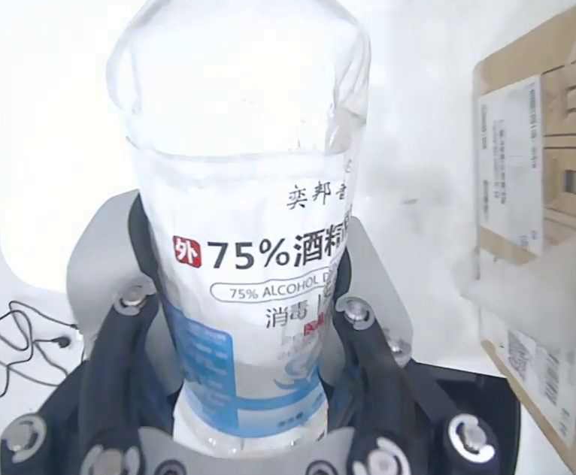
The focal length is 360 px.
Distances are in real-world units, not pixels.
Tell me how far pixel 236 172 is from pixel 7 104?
16.06 inches

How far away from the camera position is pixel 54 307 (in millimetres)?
1086

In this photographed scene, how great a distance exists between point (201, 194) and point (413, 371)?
6.5 centimetres

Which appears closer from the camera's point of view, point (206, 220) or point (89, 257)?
point (206, 220)

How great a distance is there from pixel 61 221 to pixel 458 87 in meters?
0.400

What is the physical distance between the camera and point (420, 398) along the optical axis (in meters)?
0.082

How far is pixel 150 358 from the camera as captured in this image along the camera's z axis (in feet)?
0.281

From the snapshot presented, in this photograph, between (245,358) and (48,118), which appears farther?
(48,118)

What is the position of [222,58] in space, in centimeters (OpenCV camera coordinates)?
(-1.2, -3.3, 6.4)

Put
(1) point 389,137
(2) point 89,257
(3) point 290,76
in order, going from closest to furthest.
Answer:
(3) point 290,76
(2) point 89,257
(1) point 389,137

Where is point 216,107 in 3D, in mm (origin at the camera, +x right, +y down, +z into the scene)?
(-13, -24, 66)

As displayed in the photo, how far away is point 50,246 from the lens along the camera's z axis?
0.371 m

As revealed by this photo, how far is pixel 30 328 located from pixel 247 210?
1.383 m

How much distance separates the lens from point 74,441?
6.8 centimetres

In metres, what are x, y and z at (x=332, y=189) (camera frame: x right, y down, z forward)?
(0.010, -0.011, 0.082)

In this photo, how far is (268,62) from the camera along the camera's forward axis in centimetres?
6.5

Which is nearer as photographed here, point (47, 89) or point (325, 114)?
point (325, 114)

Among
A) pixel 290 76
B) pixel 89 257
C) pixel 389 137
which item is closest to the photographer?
pixel 290 76

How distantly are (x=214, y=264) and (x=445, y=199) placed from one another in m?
0.278

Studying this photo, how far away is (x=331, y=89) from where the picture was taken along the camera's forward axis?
7.1 centimetres

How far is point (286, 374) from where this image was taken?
0.106 m

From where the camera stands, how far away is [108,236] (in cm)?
10.1

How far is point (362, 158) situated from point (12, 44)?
36.5 cm
